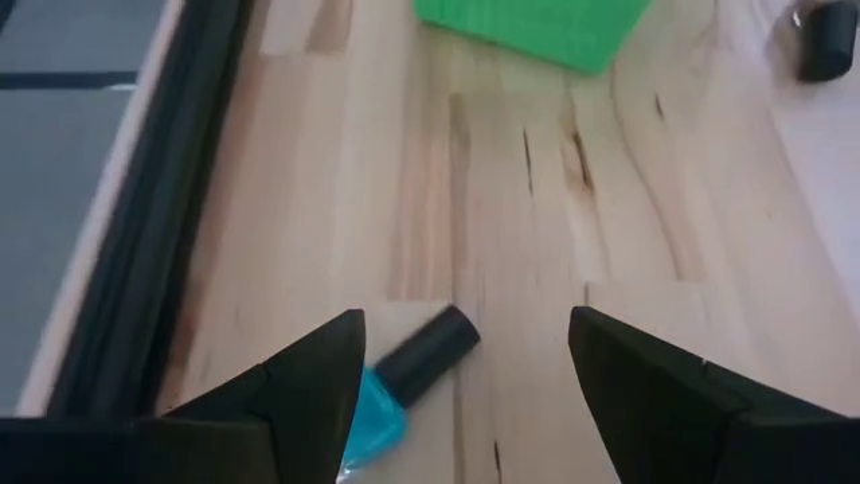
Tell me how to nudge the arm so it's aiming right at the teal nail polish bottle at column 383, row 402.
Answer: left: 2 cm; down: 3 cm
How far must I translate sideways so my jaws align with the dark cap at column 430, row 346?
Answer: left: 1 cm
how far in front of the tool tip is the dark cap at column 430, row 346, along the approach
Answer: 2 cm
